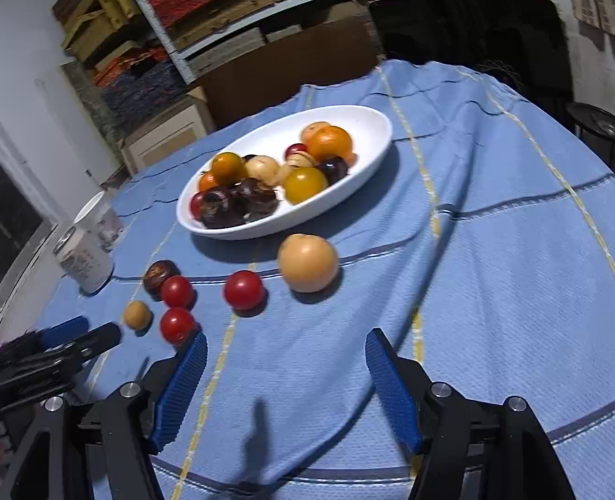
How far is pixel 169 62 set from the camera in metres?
1.146

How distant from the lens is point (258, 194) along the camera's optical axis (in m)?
0.257

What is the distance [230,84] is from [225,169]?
1181mm

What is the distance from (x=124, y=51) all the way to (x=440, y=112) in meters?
1.777

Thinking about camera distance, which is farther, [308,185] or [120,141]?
[120,141]

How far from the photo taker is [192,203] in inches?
11.45

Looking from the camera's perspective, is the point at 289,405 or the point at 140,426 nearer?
the point at 140,426

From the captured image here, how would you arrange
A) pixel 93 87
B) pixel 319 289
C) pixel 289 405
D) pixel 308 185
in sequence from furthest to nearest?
pixel 93 87
pixel 308 185
pixel 319 289
pixel 289 405

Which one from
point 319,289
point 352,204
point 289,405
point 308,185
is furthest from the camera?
point 352,204

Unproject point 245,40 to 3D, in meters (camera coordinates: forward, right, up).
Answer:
(1.060, -0.271, 0.997)

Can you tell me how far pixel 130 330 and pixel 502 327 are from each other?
1.035ft

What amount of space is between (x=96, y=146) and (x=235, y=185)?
5.268 ft

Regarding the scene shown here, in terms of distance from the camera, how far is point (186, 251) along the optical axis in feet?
0.985

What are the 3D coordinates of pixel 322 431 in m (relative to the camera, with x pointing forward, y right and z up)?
(0.123, 0.009, -0.091)

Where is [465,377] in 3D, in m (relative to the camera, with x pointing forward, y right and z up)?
(0.121, 0.084, -0.065)

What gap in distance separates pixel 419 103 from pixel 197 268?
37.6 centimetres

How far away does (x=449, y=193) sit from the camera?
18.8 centimetres

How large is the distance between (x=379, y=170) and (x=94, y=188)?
5.342ft

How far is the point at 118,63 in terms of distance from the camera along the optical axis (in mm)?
1130

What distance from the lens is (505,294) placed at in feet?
0.462

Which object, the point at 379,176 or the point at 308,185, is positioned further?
the point at 379,176

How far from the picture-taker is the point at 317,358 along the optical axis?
0.162 metres

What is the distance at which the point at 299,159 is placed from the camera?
25.6cm
